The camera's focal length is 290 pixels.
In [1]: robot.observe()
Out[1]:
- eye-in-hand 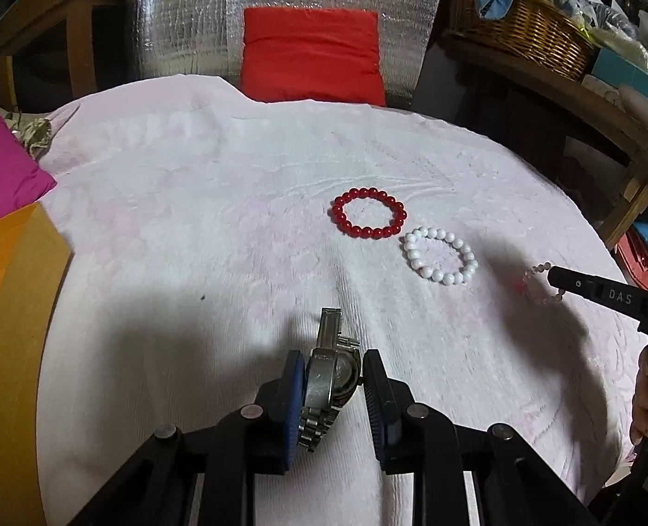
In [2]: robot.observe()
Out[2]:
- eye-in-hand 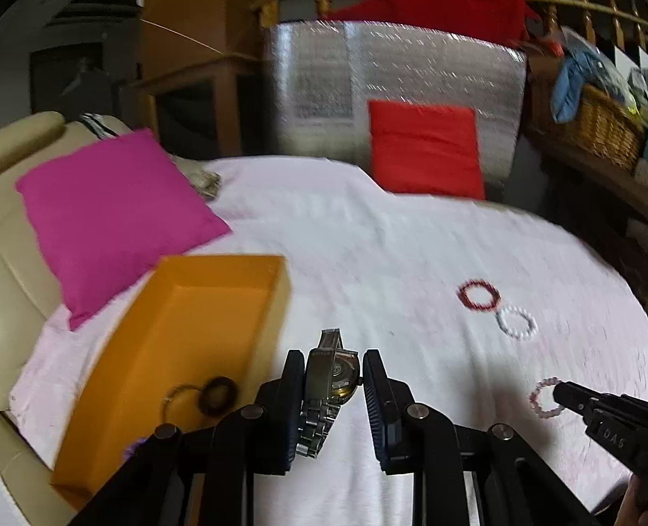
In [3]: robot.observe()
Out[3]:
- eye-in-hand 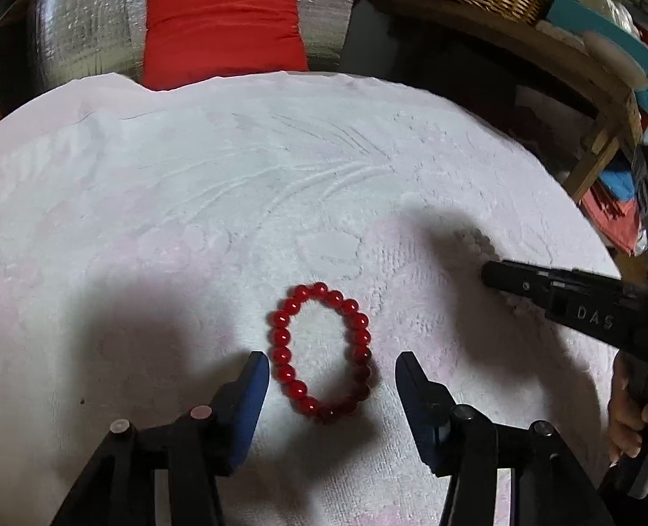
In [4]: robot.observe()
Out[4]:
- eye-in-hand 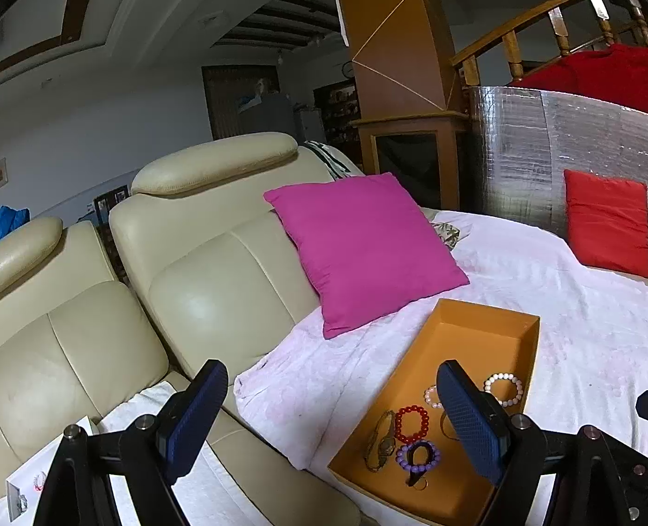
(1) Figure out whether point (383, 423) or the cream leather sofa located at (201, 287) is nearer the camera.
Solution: point (383, 423)
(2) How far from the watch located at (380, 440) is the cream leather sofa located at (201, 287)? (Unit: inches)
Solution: approx. 17.4 inches
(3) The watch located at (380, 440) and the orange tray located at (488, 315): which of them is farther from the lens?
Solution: the orange tray
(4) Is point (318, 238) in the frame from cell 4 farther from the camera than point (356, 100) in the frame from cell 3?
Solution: yes
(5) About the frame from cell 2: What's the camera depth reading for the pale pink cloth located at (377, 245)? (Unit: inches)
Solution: approx. 20.2 inches
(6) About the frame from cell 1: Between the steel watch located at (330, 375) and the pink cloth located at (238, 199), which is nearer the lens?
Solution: the steel watch
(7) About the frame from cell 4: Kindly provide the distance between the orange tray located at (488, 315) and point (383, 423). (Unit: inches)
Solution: approx. 10.6 inches
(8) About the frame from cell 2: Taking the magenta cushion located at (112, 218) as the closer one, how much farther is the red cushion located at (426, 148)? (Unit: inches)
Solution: approx. 17.5 inches
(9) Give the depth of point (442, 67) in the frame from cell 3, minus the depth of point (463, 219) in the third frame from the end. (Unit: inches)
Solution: 5.2 inches
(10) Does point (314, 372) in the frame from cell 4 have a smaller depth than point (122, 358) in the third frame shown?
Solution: no
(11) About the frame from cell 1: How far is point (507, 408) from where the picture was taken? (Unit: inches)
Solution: approx. 5.6 inches
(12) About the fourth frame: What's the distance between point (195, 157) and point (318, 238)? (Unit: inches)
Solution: approx. 15.2 inches
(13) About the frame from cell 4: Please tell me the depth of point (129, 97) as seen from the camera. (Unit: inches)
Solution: approx. 107.5 inches
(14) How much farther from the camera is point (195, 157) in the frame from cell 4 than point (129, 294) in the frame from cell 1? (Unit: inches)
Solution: 18.4 inches
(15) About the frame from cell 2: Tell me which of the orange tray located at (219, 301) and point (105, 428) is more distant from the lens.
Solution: the orange tray located at (219, 301)
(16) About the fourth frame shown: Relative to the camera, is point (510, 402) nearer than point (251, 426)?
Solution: yes
